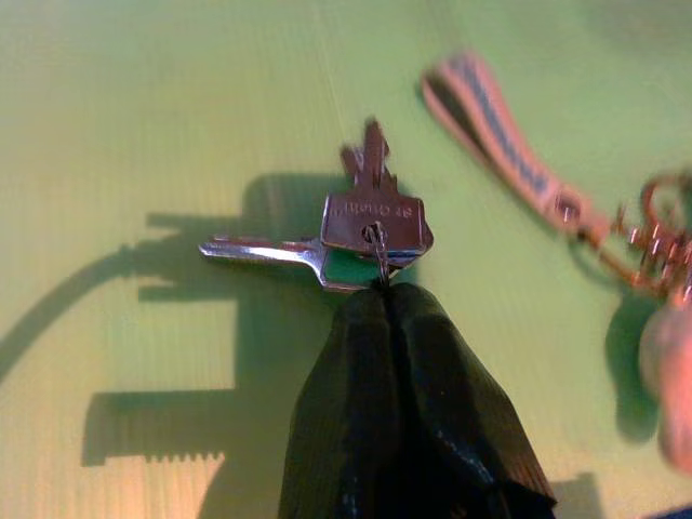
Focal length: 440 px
1. Estimate how far from the lens the spot at (141, 398) is.
It's 10.9 cm away.
2. How far off is the spot at (34, 182) from whoever took this picture?
About 12.3 cm.
3. distance from camera to the spot at (517, 363)?
Estimated at 12.3 cm.
4. Distance of the spot at (163, 117) from the lens?
It's about 13.4 cm away.
5. What's the camera depth reading for the spot at (655, 181)?
Its depth is about 14.8 cm.
6. Quick one: depth of the spot at (410, 23)?
I'd say 15.9 cm.
7. The spot at (417, 428) — depth?
About 6.2 cm from the camera.
